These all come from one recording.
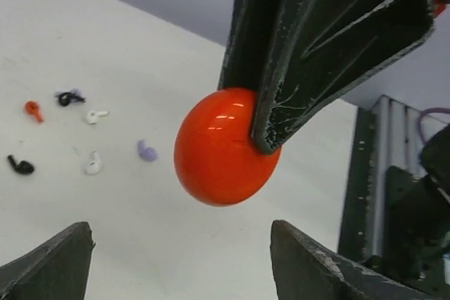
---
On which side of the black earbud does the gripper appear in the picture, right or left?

right

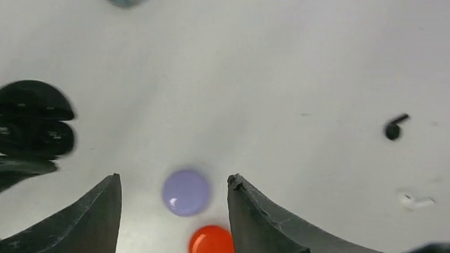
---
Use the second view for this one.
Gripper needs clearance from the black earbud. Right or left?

left

